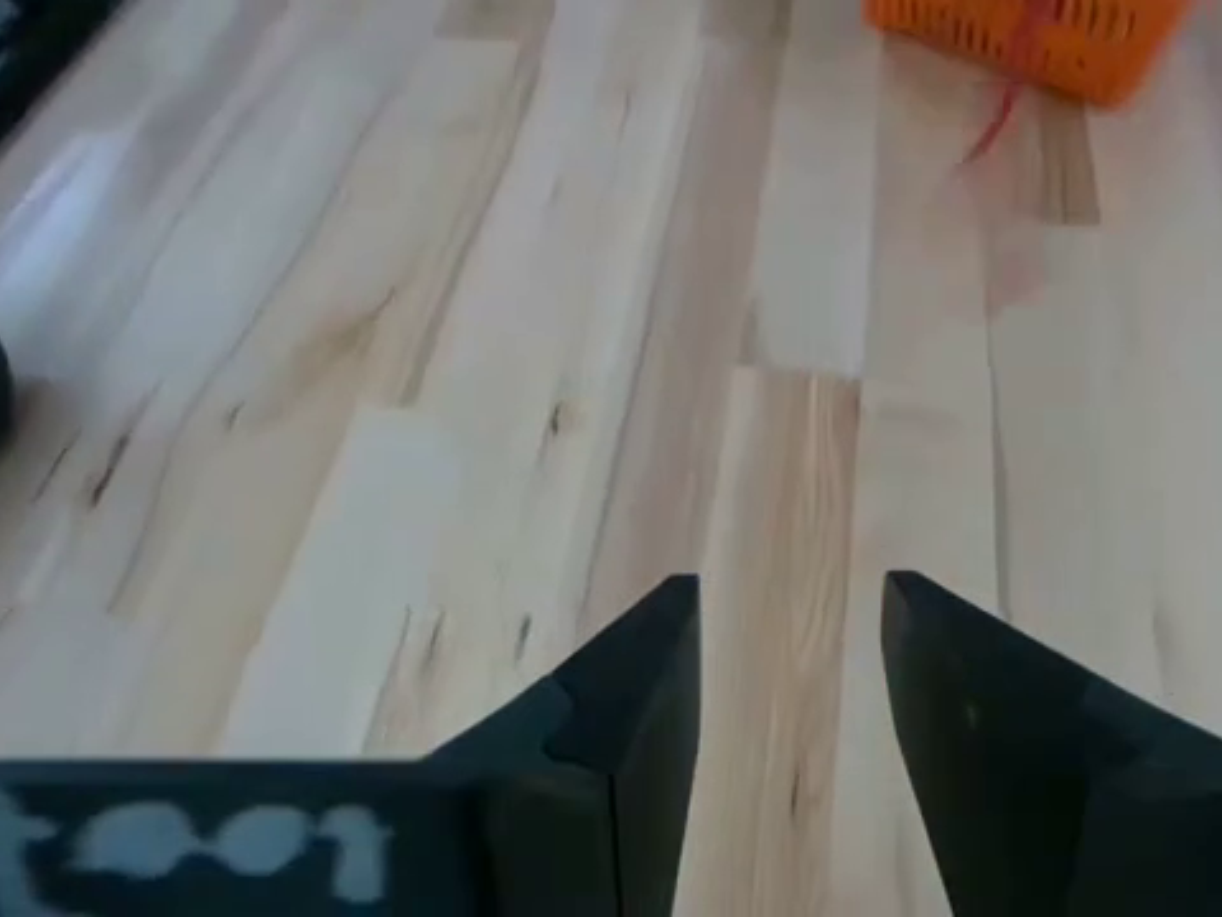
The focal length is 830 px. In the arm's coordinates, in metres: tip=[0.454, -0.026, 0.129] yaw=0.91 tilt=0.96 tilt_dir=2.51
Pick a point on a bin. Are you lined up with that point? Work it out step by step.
Bin: pixel (1062, 39)
Spot straight below the gripper: (782, 823)
Gap right in the picture: about 0.125 m
Gap up in the picture: about 0.289 m
Picture right, in the arm's axes = (cos(yaw), sin(yaw)) = (cos(0.91), sin(0.91)) = (0.614, 0.790)
Picture up, in the arm's axes = (-sin(yaw), cos(yaw)) = (-0.790, 0.614)
Move = gap right * picture right + gap up * picture up = 0.125 * (0.614, 0.790) + 0.289 * (-0.790, 0.614) = (-0.152, 0.276) m
Target = tip + move = (0.454, -0.026) + (-0.152, 0.276) = (0.302, 0.250) m
Length of the move = sqrt((-0.152)^2 + 0.276^2) = 0.315 m
Lined up (within 0.02 m)? 0.315 >= 0.02, so no
